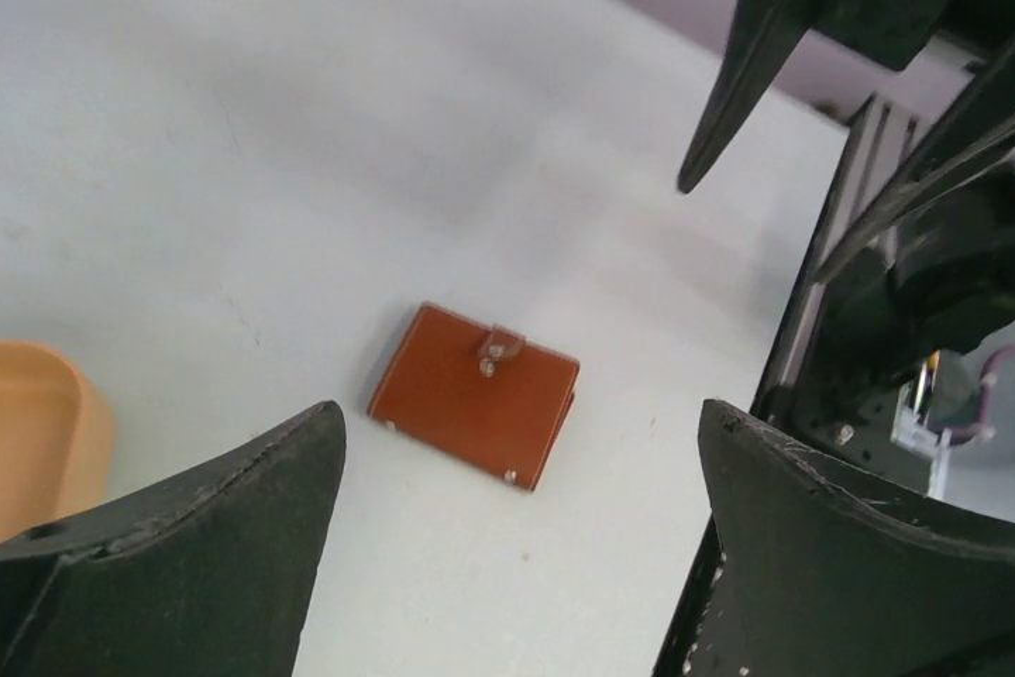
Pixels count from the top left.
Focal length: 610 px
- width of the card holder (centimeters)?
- Approximately 10.4 centimeters.
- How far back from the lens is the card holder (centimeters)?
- The depth is 35.2 centimeters.
